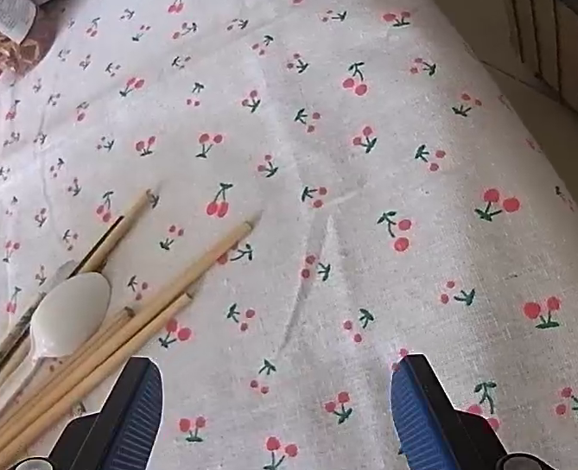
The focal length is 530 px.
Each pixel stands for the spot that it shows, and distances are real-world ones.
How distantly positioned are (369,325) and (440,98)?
0.327 ft

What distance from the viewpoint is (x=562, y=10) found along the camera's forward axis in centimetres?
33.3

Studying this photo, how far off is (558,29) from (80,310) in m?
0.393

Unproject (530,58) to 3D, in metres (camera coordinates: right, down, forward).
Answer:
(0.239, -0.174, 0.468)

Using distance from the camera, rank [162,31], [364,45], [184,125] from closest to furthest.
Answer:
[364,45], [184,125], [162,31]

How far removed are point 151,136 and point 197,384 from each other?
0.139m

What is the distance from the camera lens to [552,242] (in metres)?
0.181

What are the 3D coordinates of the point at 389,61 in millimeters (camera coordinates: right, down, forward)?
(46, -79, 233)

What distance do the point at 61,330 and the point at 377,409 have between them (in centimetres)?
16.4

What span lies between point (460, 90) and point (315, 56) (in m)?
0.075

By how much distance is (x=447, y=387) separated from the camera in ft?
0.581

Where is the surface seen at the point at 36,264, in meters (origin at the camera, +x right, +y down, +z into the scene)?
(-0.149, 0.018, 0.289)

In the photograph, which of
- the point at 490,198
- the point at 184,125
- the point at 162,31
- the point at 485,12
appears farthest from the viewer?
the point at 485,12

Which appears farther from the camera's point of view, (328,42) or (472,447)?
(328,42)

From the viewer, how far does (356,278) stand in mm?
208

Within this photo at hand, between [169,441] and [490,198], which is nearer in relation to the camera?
[490,198]

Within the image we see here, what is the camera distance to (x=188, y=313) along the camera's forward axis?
0.236 m

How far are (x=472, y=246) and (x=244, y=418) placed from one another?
4.43 inches

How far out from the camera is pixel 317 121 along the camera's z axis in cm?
24.1

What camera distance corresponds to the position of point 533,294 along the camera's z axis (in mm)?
176

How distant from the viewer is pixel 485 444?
0.280 ft

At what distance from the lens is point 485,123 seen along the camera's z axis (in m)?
0.206

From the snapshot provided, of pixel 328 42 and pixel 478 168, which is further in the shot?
pixel 328 42
